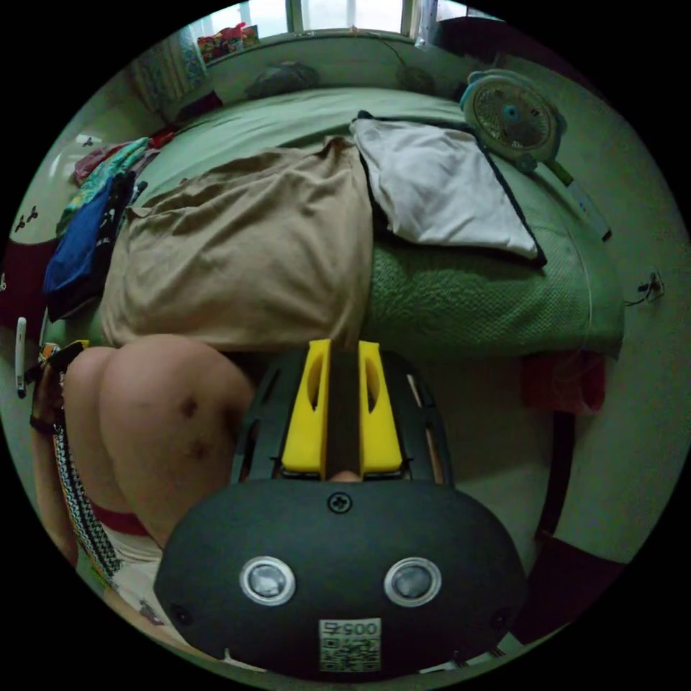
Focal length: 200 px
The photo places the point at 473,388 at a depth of 75cm.
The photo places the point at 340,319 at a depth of 22cm.
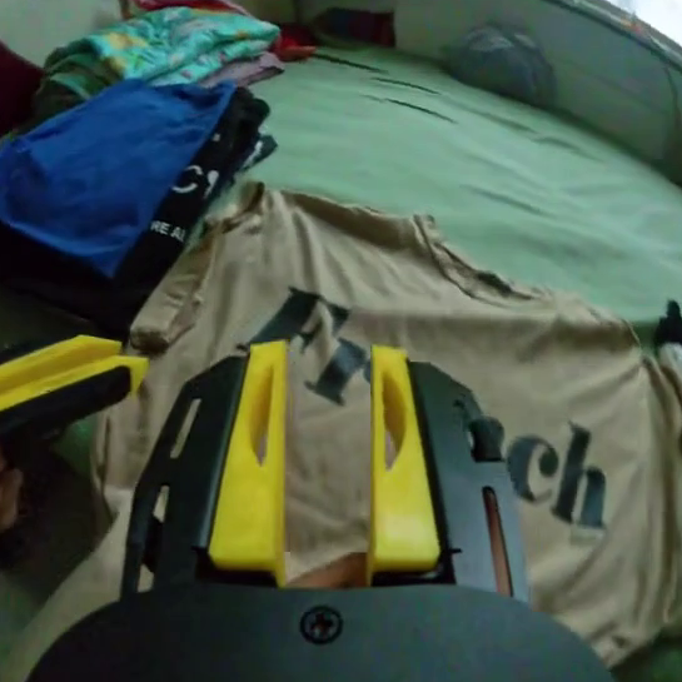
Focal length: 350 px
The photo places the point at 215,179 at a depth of 42cm.
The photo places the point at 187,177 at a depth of 39cm.
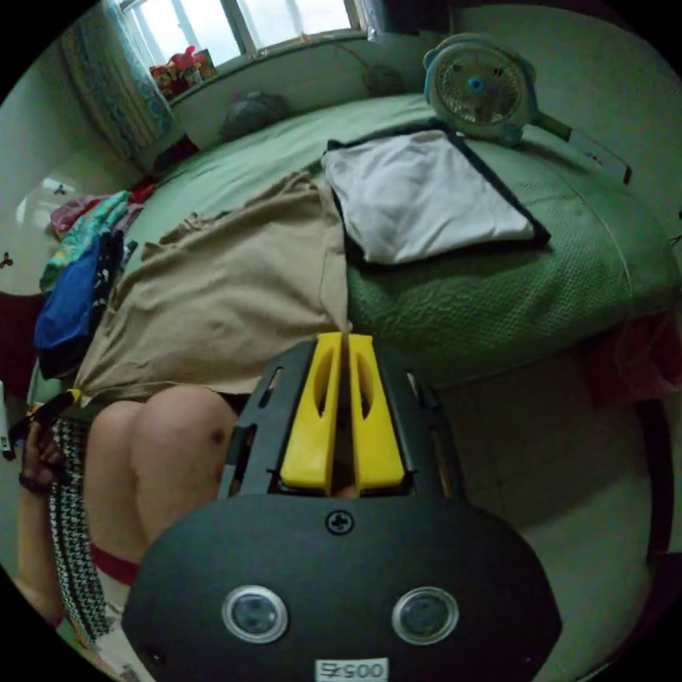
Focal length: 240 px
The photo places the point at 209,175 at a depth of 79cm.
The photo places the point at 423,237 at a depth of 28cm.
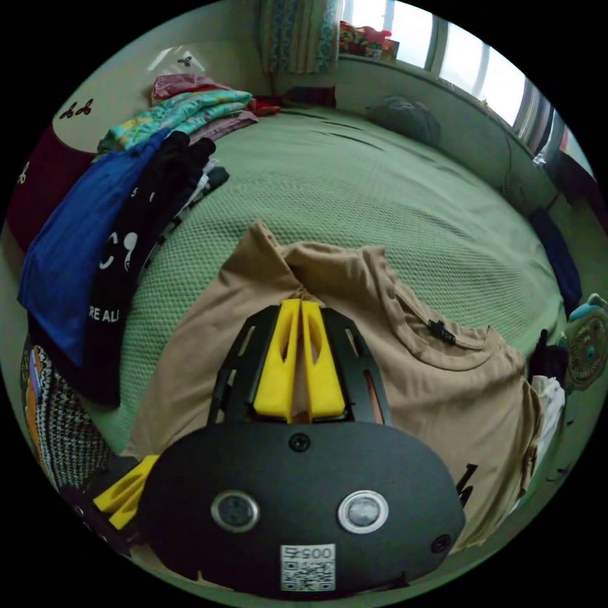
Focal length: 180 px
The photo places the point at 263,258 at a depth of 19cm.
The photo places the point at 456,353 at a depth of 18cm.
